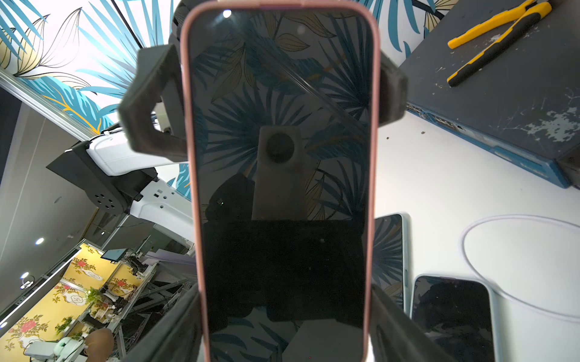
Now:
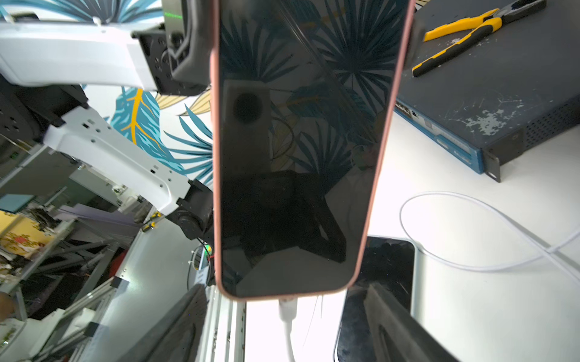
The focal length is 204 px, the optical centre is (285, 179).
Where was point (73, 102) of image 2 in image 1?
[148, 178]
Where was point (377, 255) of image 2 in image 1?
[441, 299]
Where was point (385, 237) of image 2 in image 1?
[447, 276]
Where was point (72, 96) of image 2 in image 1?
[147, 174]
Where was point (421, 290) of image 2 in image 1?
[509, 348]
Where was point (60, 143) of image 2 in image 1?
[140, 212]
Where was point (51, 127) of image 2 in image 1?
[134, 201]
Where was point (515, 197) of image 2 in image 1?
out of view
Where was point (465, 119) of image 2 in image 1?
[525, 125]
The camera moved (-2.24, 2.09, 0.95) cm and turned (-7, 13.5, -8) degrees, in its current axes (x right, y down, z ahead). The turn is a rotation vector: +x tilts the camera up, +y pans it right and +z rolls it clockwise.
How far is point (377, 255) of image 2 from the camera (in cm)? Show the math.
Match in image 1: (441, 299)
Lens distortion: small, but non-square pixels can throw off triangulation
Estimated depth: about 26.2 cm
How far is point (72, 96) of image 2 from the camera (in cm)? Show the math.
Match in image 1: (147, 174)
Lens distortion: small, but non-square pixels can throw off triangulation
Estimated depth: about 29.2 cm
